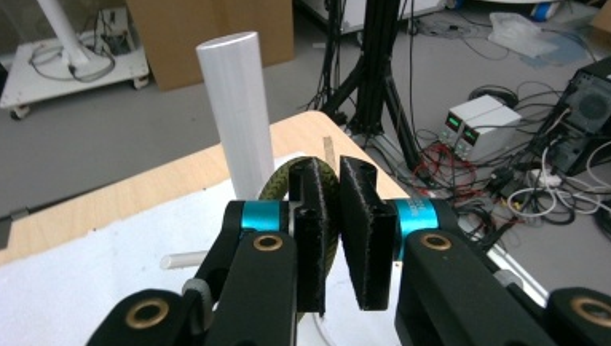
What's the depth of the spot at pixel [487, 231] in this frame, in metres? 1.124 metres.
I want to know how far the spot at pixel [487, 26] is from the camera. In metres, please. 2.191 metres.
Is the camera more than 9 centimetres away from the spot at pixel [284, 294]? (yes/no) No.
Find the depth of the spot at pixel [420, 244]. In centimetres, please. 6.8 centimetres.
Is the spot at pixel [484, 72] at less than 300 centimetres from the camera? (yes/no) Yes.
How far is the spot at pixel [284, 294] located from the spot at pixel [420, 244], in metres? 0.029 metres.
